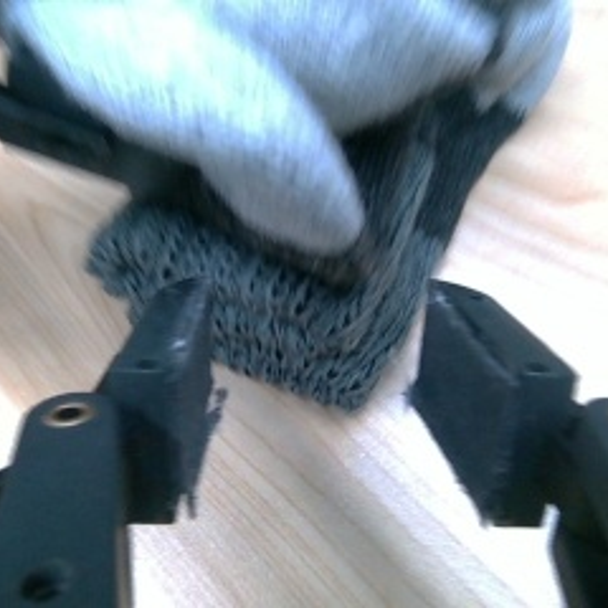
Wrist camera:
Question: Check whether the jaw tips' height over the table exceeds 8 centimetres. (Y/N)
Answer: N

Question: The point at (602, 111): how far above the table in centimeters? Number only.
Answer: 0.0

